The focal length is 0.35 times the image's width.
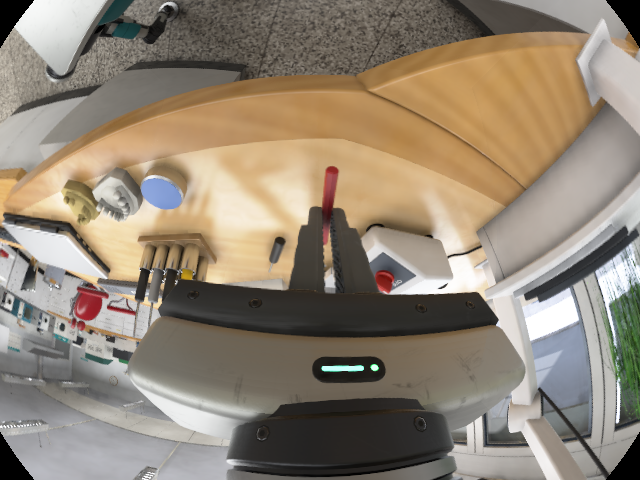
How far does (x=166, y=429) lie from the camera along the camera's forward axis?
246.2 cm

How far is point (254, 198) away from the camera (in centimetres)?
24.5

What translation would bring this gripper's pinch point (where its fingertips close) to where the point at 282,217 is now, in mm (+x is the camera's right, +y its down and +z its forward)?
(-53, -9, 72)

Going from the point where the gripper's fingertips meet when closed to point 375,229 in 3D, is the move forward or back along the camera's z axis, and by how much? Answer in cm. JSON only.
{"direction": "forward", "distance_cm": 8.0}

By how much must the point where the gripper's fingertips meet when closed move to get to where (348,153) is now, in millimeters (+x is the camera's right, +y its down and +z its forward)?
(22, -63, -5)

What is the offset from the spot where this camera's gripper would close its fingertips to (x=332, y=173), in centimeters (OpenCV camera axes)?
(0.3, -2.9, -5.1)

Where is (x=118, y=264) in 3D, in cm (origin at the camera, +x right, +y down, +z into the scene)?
(-44.2, 5.4, 35.1)

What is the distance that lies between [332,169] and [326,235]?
0.265ft

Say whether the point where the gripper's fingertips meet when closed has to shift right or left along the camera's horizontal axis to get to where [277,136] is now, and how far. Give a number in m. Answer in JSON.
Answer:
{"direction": "left", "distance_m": 0.043}

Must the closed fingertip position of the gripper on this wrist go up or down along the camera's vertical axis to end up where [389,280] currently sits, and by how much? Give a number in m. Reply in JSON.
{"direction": "down", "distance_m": 0.075}

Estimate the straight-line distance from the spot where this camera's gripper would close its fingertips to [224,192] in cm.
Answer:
11.9

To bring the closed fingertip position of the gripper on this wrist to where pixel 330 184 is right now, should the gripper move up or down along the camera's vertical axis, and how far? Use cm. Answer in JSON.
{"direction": "up", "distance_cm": 2.2}

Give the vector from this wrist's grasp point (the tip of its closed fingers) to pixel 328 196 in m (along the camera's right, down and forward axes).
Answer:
(0.001, -0.015, -0.031)

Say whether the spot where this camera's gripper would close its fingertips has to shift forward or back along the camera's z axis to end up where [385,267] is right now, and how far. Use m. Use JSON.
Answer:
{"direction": "forward", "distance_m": 0.088}

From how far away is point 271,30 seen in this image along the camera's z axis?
24.35 inches

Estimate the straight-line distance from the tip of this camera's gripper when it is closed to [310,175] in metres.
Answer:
0.052

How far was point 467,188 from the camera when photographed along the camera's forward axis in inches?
9.91

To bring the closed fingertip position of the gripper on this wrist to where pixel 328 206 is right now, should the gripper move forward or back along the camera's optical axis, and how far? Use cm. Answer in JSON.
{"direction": "back", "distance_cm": 2.1}
